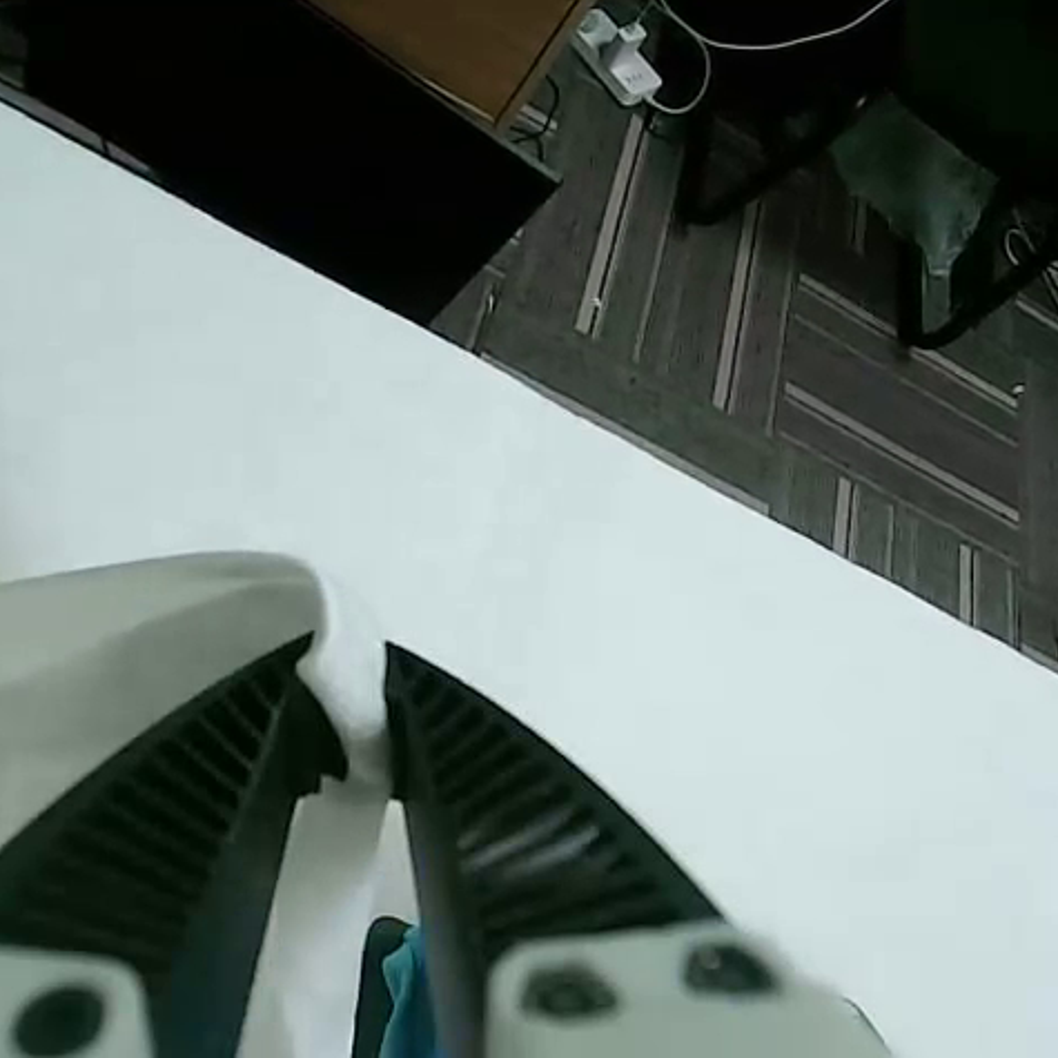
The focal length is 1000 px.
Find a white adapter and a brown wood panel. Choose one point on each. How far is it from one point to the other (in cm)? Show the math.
White adapter: pixel (620, 38), depth: about 167.6 cm
Brown wood panel: pixel (451, 34), depth: about 108.3 cm
Offset in the image plane: about 41.7 cm
Depth offset = 167.6 - 108.3 = 59.3 cm
Straight-line distance = sqrt(offset in the image plane^2 + depth offset^2) = sqrt(41.7^2 + 59.3^2) = 72.5 cm
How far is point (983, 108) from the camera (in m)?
1.355
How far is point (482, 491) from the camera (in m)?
0.374
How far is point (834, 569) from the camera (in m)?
0.426
